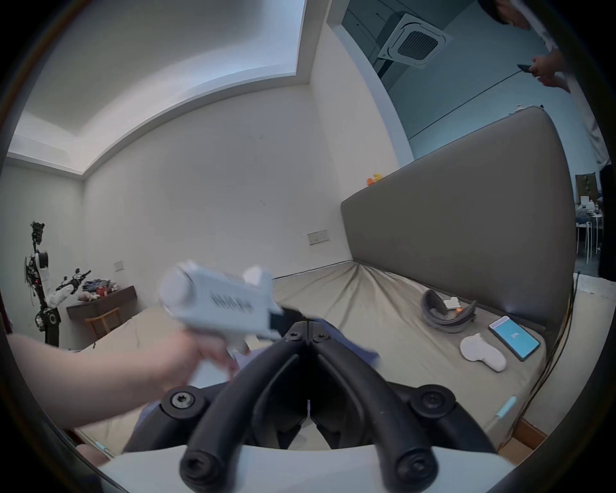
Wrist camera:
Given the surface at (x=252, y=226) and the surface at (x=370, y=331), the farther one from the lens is the surface at (x=252, y=226).
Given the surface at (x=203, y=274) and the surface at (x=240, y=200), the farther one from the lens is the surface at (x=240, y=200).
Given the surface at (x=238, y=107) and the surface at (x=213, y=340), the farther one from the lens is the surface at (x=238, y=107).
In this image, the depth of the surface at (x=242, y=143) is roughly 5 feet.
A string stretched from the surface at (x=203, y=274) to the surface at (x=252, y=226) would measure 5 feet.
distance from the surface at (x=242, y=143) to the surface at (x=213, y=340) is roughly 6 feet
